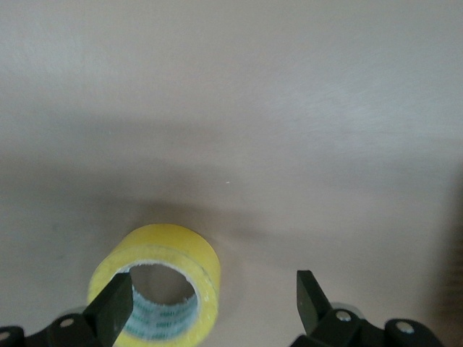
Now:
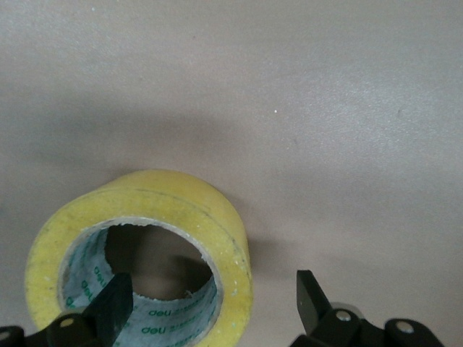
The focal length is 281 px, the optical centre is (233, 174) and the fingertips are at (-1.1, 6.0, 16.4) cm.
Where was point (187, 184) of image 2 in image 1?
[174, 236]
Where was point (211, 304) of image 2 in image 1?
[197, 306]
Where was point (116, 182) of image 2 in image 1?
[134, 239]
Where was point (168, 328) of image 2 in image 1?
[173, 323]
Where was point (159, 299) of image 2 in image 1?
[166, 304]
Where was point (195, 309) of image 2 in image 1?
[189, 309]
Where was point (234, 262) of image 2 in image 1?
[204, 281]
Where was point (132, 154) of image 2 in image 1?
[141, 215]
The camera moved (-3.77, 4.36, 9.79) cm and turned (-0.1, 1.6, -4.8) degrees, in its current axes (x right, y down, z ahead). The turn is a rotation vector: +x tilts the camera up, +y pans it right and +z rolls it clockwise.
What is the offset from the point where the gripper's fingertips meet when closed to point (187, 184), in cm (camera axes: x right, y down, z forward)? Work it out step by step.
Same point in image 1: (174, 236)
Lens distortion: small
With the camera's turn undone = (174, 236) rotated by (0.1, -1.6, 4.8) degrees = (161, 230)
Parallax in y = 230 - 184 = 46 px
Pixels from centre = 230 - 174 = 56 px
Depth = (focal length * move down - pixels from centre * move ahead) / parallax = (281 * 4.36 - 56 * 9.79) / 46 = (1225.16 - 548.24) / 46 = 676.92 / 46 = 14.7 cm
Right of the camera = (x - centre x) * depth / focal length = (187 - 233) * 14.7 / 281 = -2.4 cm
Down from the camera = (y - centre y) * depth / focal length = (184 - 174) * 14.7 / 281 = 0.5 cm
Offset = (right, down, depth) - fingertips = (-2.4, 0.5, 14.7) - (-1.1, 6.0, 16.4) = (-1.3, -5.5, -1.7) cm
Between the fingers? no
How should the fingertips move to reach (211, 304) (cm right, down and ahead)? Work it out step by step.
Same point in image 1: (197, 306)
Lens distortion: small
With the camera's turn undone = (197, 306) rotated by (0.1, -1.6, 4.8) degrees = (178, 302)
Parallax in x = 178 - 211 = -33 px
Pixels from centre = 178 - 233 = -55 px
Depth = (focal length * move right - pixels from centre * move ahead) / parallax = (281 * (-3.77) - (-55) * 9.79) / (-33) = (-1059.37 - (-538.45)) / (-33) = -520.92 / (-33) = 15.8 cm
Right of the camera = (x - centre x) * depth / focal length = (211 - 233) * 15.8 / 281 = -1.2 cm
Down from the camera = (y - centre y) * depth / focal length = (304 - 174) * 15.8 / 281 = 7.3 cm
Offset = (right, down, depth) - fingertips = (-1.2, 7.3, 15.8) - (-1.1, 6.0, 16.4) = (-0.1, 1.3, -0.6) cm
Between the fingers? maybe
